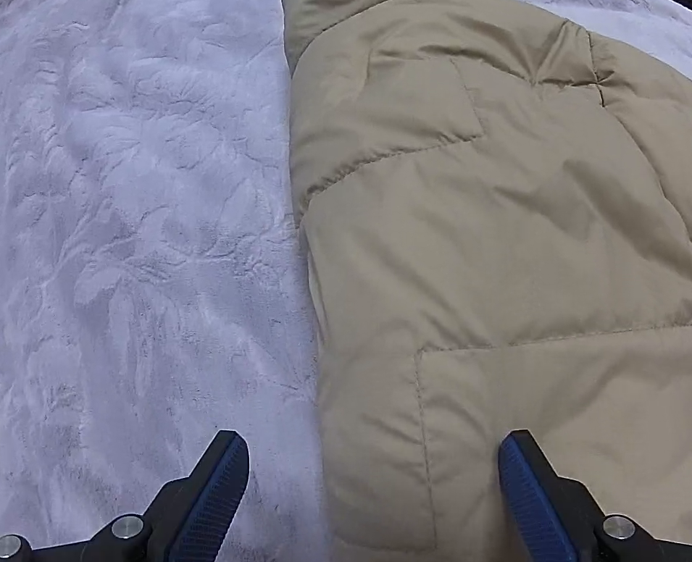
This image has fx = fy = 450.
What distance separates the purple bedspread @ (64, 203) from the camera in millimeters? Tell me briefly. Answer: It's 255 millimetres away.
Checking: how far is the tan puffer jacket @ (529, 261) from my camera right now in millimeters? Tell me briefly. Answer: Somewhere near 127 millimetres.
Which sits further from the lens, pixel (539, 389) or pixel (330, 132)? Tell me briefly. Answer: It would be pixel (330, 132).
